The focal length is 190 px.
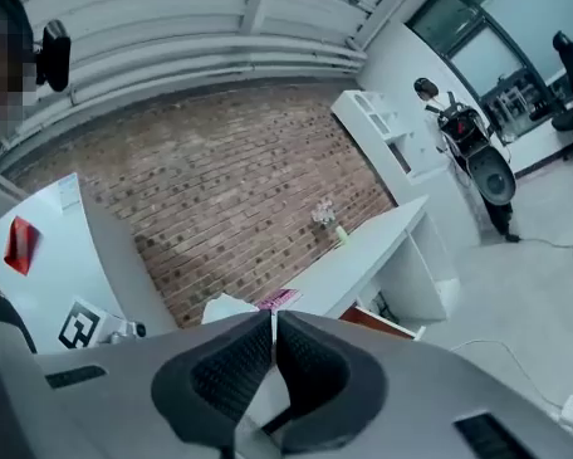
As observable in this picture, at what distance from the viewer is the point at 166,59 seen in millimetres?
1030

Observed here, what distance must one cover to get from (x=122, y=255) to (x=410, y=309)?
5.923 feet

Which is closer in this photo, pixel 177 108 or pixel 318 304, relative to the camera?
pixel 318 304

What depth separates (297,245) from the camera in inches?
56.09

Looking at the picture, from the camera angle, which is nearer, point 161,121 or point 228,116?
point 161,121

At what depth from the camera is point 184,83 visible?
1.328 meters

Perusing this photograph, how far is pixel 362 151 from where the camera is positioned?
6.863 feet

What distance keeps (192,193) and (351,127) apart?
1.814 meters

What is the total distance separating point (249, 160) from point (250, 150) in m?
0.107

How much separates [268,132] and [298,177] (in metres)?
0.513

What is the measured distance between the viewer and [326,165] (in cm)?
177.0

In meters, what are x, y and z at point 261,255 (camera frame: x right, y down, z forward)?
(-0.167, 0.183, 1.300)

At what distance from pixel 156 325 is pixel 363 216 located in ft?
5.881

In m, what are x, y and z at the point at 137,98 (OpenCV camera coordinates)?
(-1.291, -1.127, 1.147)

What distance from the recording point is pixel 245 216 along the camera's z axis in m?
1.319

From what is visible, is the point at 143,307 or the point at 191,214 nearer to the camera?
the point at 143,307

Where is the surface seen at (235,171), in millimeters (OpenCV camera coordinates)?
(-386, -439, 1371)

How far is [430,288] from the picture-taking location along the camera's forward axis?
1.076m

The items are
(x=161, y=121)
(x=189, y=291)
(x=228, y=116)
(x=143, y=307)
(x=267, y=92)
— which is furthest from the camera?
(x=267, y=92)

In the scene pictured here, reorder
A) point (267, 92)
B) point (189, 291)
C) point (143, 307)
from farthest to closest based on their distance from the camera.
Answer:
point (267, 92), point (189, 291), point (143, 307)

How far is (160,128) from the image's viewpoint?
1.200m

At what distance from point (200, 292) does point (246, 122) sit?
4.725ft

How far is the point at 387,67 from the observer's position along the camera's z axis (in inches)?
87.79
